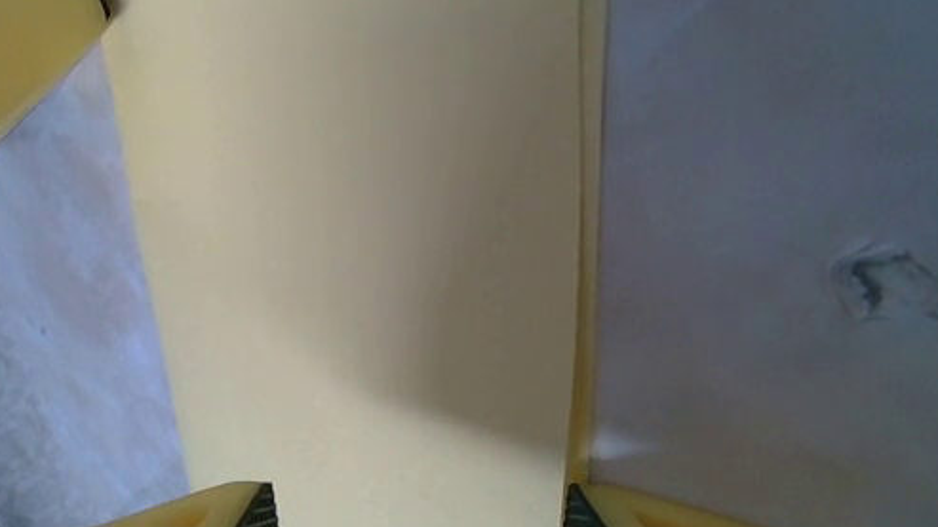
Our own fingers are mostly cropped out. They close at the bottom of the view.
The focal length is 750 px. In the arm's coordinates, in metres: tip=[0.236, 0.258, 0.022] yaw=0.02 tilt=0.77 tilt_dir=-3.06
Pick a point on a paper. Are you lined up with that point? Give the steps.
Paper: pixel (362, 191)
Where the gripper would land, going straight down: (487, 462)
Offset right in the image ≈ -0.022 m
Offset up in the image ≈ 0.033 m
Image right, in the arm's axes = (cos(yaw), sin(yaw)) = (cos(0.02), sin(0.02)) = (1.000, 0.020)
Image up, in the arm's axes = (-sin(yaw), cos(yaw)) = (-0.020, 1.000)
Move = offset right × image right + offset up × image up = -0.022 × (1.000, 0.020) + 0.033 × (-0.020, 1.000) = (-0.023, 0.033) m
Goal = tip + move = (0.236, 0.258) + (-0.023, 0.033) = (0.213, 0.291) m
Length of the move = √((-0.023)² + 0.033²) = 0.040 m
Lined up (within 0.02 m)? 0.040 ≥ 0.02, so no
